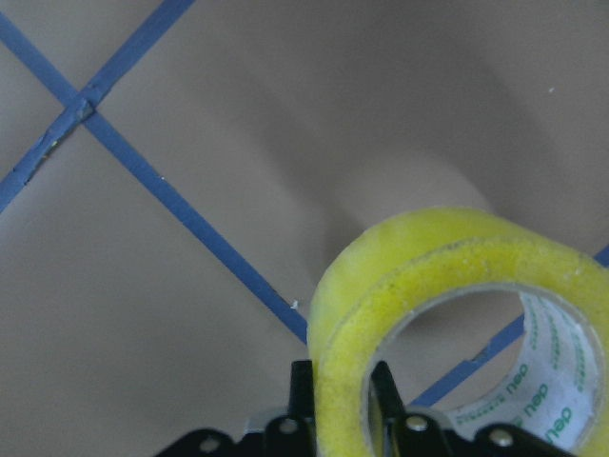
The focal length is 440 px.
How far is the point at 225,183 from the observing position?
22.3cm

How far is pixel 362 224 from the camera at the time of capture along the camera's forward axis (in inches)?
9.01

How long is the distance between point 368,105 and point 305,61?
0.036m

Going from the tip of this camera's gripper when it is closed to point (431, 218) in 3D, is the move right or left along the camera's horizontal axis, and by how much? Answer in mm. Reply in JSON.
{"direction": "right", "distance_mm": 41}

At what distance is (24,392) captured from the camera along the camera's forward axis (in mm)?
251

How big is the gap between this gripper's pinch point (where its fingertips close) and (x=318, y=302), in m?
0.041

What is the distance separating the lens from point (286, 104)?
215mm

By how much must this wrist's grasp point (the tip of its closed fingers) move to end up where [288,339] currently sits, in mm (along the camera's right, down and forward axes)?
(-21, 3, 83)

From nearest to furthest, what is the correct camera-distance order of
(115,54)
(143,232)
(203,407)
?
(115,54) < (143,232) < (203,407)

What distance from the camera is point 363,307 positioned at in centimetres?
13.6

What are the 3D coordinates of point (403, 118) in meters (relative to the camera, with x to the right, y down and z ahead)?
(0.048, -0.054, 0.216)

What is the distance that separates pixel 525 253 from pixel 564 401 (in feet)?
0.224

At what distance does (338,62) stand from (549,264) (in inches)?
5.18

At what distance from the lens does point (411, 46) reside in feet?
0.685

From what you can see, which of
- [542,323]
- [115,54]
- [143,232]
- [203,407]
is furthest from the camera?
[203,407]

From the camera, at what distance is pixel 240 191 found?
225 mm

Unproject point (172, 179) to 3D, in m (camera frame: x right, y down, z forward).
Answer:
(-0.067, -0.025, 0.223)

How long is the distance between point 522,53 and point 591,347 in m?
0.138

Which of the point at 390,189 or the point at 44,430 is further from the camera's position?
the point at 44,430

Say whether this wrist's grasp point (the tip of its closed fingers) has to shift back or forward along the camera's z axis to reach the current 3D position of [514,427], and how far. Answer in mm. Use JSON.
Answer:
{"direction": "back", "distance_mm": 53}

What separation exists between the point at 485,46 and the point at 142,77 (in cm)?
16.4

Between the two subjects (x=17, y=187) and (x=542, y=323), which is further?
(x=17, y=187)

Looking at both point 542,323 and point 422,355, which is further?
point 422,355

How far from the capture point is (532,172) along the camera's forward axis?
22.3 centimetres

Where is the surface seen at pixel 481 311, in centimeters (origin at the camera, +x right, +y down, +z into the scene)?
(9.5, 4.5, 24.0)

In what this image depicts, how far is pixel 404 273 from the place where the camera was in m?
0.134
